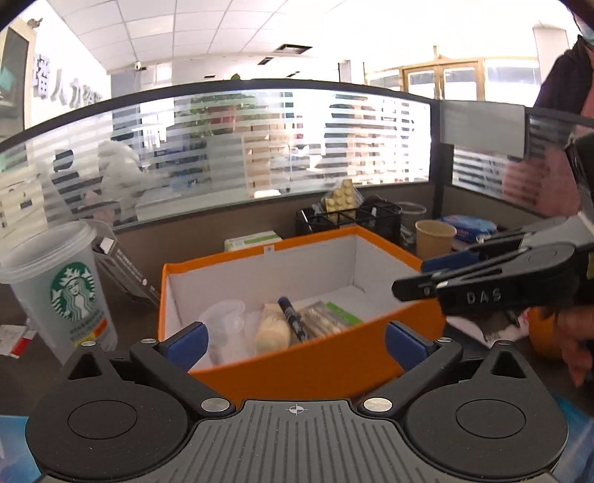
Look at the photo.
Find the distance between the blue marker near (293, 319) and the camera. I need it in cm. The estimated depth of the blue marker near (293, 319) from the camera is 32.5 centimeters.
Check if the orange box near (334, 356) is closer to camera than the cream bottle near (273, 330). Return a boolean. true
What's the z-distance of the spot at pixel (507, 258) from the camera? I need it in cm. Looking through the camera, the spot at pixel (507, 258) is about 13.0 centimeters away.
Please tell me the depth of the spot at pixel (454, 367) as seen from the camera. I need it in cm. The distance from the camera to the spot at pixel (454, 367) is 7.4 centimeters.
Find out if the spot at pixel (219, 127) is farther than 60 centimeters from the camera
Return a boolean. false
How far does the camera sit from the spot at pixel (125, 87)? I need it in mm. The depth of the spot at pixel (125, 87) is 3324 millimeters.
